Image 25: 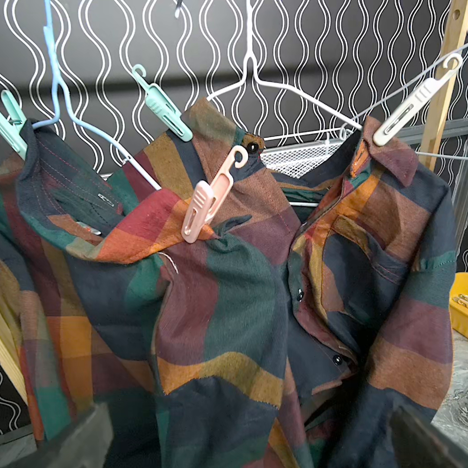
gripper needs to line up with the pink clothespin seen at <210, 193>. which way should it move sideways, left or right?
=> left
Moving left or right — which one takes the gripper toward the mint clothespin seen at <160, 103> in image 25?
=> left
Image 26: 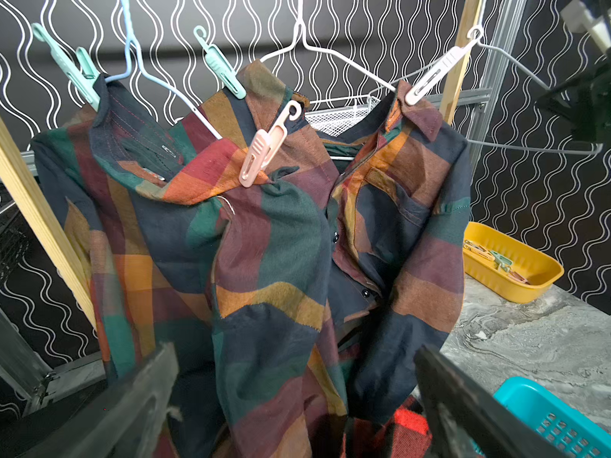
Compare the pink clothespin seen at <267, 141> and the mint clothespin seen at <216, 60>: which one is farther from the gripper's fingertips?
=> the mint clothespin
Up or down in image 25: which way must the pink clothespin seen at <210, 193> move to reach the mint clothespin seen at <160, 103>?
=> up
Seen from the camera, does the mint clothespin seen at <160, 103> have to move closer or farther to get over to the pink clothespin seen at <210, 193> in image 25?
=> closer
